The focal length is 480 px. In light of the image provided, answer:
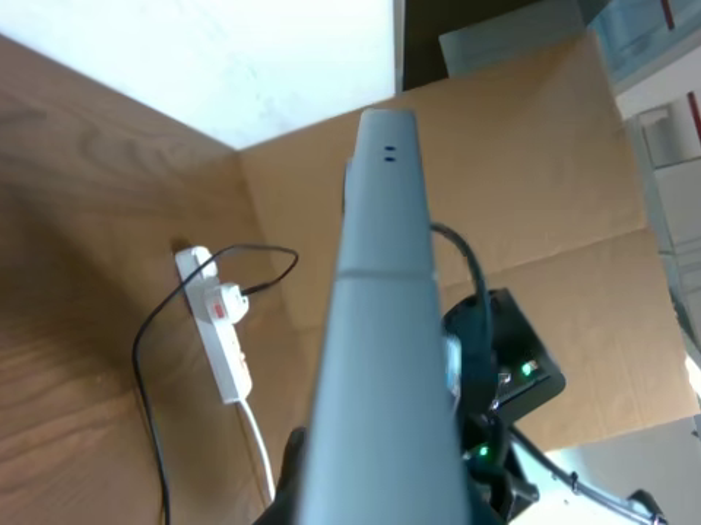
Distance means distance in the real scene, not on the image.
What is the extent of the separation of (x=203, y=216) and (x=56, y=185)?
314mm

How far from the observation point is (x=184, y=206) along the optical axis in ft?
2.273

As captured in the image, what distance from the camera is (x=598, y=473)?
339.7 cm

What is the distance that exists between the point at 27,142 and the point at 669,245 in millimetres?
3396

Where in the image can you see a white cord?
[263, 452]

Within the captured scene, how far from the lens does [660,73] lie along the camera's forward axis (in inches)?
70.50

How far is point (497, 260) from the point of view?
97.5 cm

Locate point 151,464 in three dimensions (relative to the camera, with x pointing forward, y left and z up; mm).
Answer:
(446, 183, -187)

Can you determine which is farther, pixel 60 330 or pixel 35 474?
pixel 60 330

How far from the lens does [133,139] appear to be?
1.974ft

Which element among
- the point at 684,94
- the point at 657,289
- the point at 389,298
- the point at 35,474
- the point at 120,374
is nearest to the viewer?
the point at 389,298

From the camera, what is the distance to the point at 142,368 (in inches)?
18.91

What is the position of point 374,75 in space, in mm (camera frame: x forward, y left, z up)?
(788, -41, 312)

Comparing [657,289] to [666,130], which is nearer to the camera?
[657,289]

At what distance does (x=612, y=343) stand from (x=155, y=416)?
2.898 ft

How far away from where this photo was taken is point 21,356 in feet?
1.133

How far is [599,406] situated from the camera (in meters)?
0.972

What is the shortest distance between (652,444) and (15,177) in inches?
161.04
